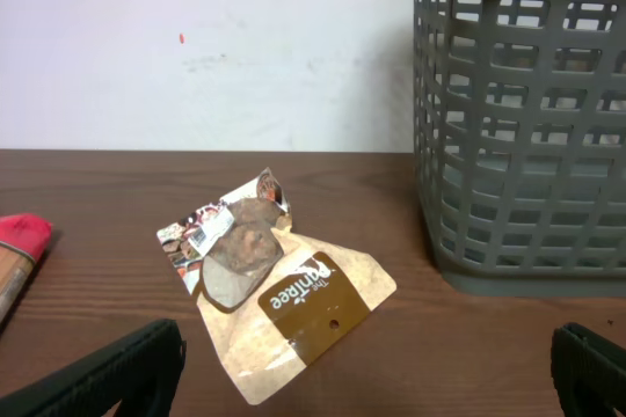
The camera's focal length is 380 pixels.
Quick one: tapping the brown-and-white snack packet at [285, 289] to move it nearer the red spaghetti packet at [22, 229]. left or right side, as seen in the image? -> right
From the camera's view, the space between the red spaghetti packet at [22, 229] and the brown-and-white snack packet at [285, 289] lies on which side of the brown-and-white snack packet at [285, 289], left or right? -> left
